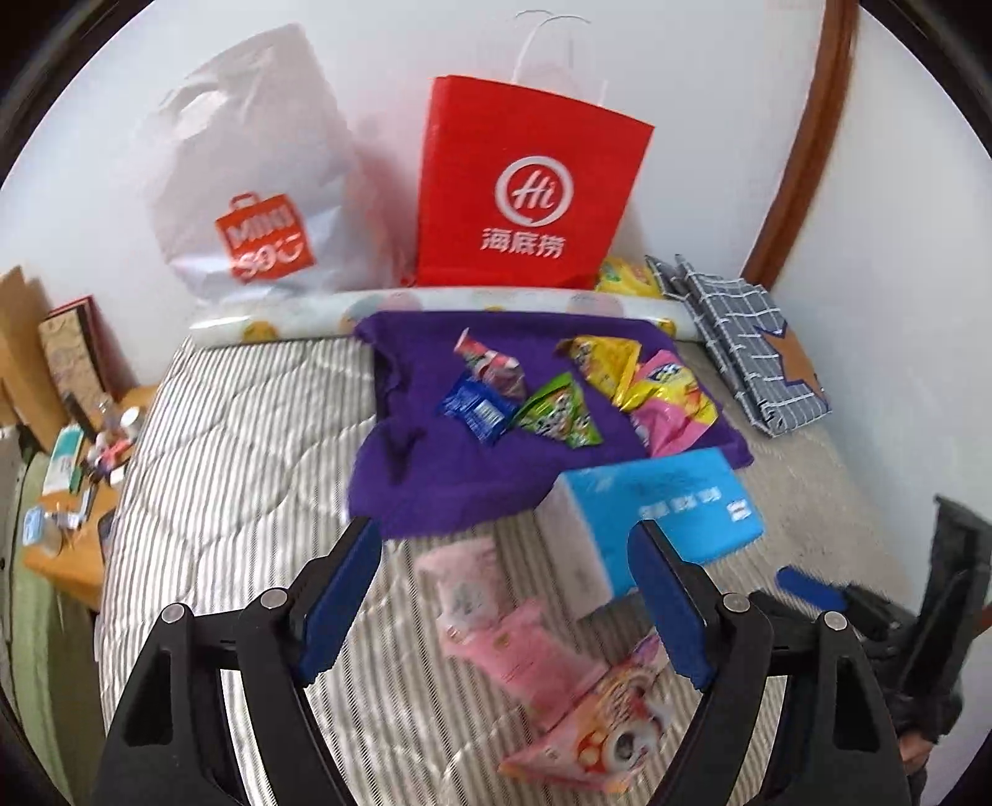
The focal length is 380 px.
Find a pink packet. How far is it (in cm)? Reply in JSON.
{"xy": [518, 653], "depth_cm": 18.2}
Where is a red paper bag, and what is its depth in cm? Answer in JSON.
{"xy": [528, 175], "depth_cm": 34.0}
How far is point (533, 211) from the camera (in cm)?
37.5
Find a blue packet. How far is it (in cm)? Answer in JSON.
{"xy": [473, 401], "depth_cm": 31.0}
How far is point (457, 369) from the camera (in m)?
0.358
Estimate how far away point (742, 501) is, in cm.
24.7
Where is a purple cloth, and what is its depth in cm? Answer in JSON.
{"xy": [411, 460], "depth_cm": 27.8}
